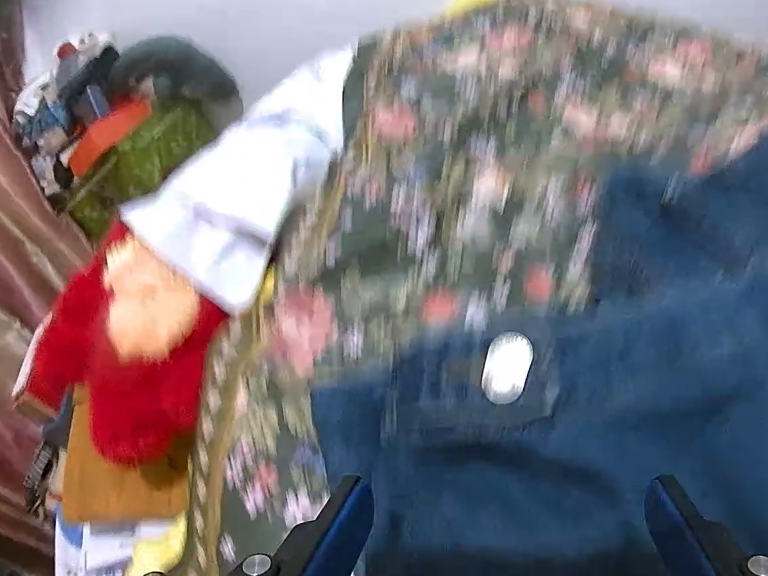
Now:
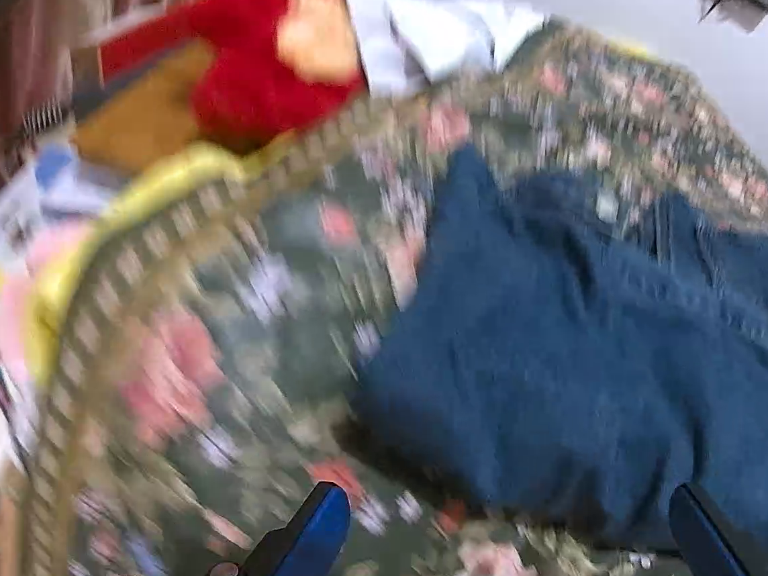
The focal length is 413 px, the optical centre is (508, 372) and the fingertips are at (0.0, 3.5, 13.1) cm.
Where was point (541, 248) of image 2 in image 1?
[454, 471]
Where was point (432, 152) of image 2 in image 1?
[297, 383]
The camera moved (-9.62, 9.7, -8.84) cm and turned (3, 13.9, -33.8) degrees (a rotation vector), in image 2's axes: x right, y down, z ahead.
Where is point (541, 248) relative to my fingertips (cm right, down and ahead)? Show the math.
Same point in image 1: (454, 471)
Lens distortion: small
Corrected for the turn = (454, 471) rotated by (-3, -13.9, 33.8) degrees = (293, 420)
Shift in x = 293 - 541 = -248 px
Pixels from centre = 293 - 508 = -215 px
Depth = (focal length * move right - pixels from centre * move ahead) / shift = (413 * (-9.62) - (-215) * (-8.84)) / (-248) = (-3973.06 - 1900.6) / (-248) = -5873.66 / (-248) = 23.7 cm
Right of the camera ~ 2.0 cm
Down from the camera ~ -7.3 cm
Offset = (right, down, depth) - fingertips = (2.0, -7.3, 23.7) - (0.0, 3.5, 13.1) = (2.0, -10.8, 10.6) cm
If I closed now, would that point be between the fingertips? no
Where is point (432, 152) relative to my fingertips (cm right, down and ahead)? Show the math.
Same point in image 1: (297, 383)
Lens distortion: significant, but it mostly cancels in the depth
Corrected for the turn = (297, 383) rotated by (-3, -13.9, 33.8) degrees = (188, 236)
Shift in x = 188 - 432 = -244 px
Pixels from centre = 188 - 508 = -320 px
Depth = (focal length * move right - pixels from centre * move ahead) / shift = (413 * (-9.62) - (-320) * (-8.84)) / (-244) = (-3973.06 - 2828.8) / (-244) = -6801.86 / (-244) = 27.9 cm
Right of the camera ~ -5.8 cm
Down from the camera ~ -16.7 cm
Offset = (right, down, depth) - fingertips = (-5.8, -16.7, 27.9) - (0.0, 3.5, 13.1) = (-5.8, -20.2, 14.8) cm
If I closed now, would that point be between the fingertips? no
